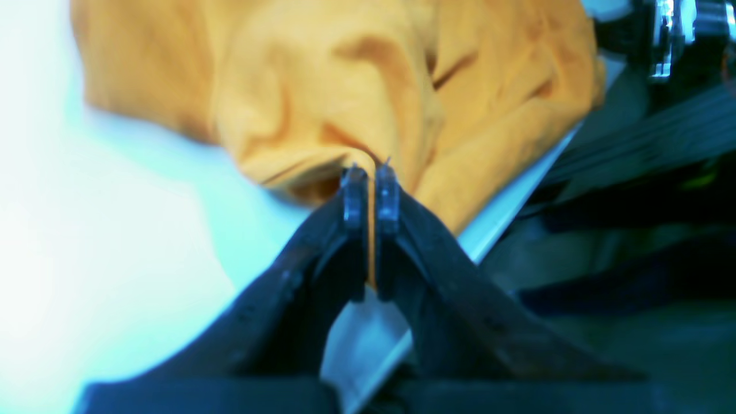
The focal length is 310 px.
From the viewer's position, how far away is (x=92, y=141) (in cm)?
14.2

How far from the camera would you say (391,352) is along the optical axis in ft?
0.566

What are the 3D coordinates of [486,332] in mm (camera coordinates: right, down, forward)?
(19, 21, 54)

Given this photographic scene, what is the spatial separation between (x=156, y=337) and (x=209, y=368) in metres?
0.110

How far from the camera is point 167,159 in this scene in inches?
6.02

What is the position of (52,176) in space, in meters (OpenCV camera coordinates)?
(-0.139, -0.014, 0.132)

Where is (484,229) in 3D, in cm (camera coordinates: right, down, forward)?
(8.1, 1.4, 22.9)

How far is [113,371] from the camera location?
123mm

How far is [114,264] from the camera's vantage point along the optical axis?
5.23 inches

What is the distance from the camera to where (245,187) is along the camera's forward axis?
0.164 metres

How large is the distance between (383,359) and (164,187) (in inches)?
5.57

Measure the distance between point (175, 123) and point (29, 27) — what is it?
0.262ft

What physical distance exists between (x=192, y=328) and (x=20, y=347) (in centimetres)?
5.6

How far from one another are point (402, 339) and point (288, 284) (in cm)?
12.8

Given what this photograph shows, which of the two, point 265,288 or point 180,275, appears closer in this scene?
point 265,288

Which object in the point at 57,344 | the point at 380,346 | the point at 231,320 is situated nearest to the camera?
the point at 231,320

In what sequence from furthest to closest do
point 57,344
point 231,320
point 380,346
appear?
1. point 380,346
2. point 57,344
3. point 231,320

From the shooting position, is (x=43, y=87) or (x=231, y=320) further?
(x=43, y=87)

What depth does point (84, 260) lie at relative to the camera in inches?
5.07

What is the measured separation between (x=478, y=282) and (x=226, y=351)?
50 millimetres

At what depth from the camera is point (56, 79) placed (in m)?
0.143

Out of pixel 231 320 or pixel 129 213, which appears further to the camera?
pixel 129 213

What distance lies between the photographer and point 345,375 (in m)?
0.159
